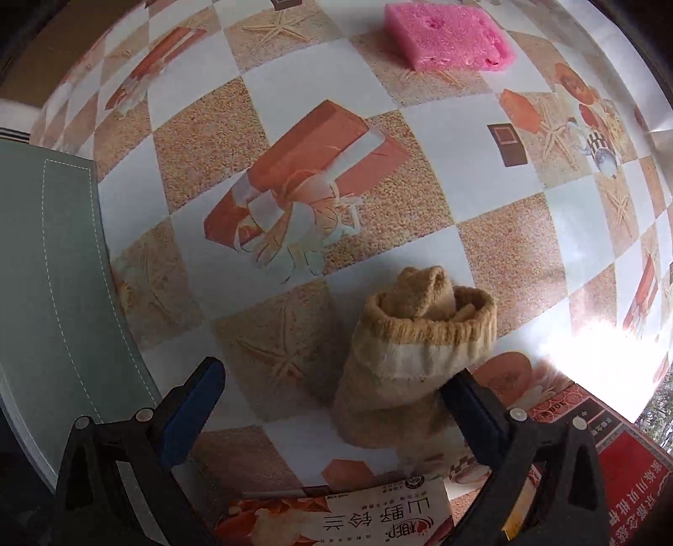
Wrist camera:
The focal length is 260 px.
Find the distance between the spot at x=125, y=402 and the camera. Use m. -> About 0.103m
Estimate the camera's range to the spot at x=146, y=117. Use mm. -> About 112mm
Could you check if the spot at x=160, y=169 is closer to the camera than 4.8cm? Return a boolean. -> False
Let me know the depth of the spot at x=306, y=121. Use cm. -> About 10.7cm
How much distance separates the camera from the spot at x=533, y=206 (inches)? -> About 4.0in
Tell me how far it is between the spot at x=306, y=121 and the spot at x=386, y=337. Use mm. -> About 105mm
